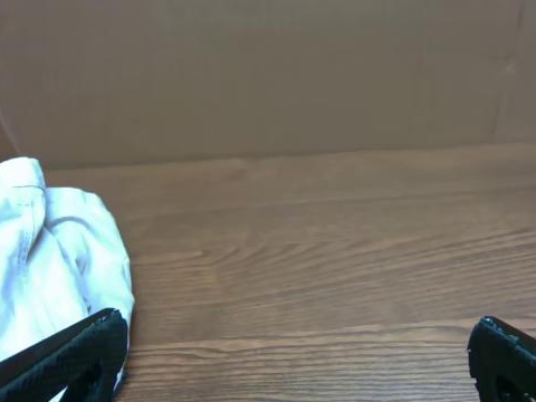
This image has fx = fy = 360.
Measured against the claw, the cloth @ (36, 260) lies left.
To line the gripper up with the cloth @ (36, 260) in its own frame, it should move 21.1 cm left and 9.6 cm down.
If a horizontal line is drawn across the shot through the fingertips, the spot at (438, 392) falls below it.
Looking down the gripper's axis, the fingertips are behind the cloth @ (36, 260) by 16.5 cm.
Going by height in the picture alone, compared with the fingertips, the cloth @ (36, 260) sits higher.
